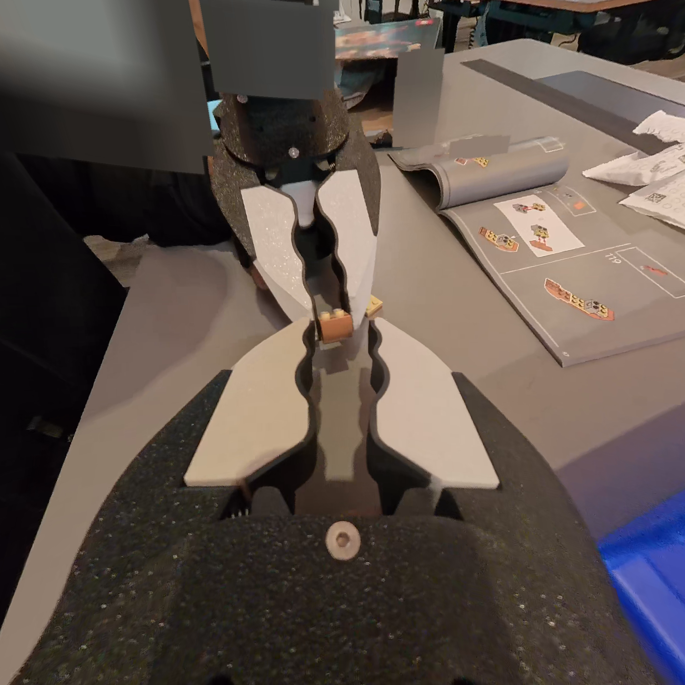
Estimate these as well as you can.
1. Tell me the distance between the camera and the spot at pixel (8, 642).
13.3 centimeters
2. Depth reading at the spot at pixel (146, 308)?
25.9 centimeters
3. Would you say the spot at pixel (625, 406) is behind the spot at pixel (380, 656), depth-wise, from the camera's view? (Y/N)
Y
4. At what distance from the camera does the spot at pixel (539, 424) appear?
16.4 centimeters
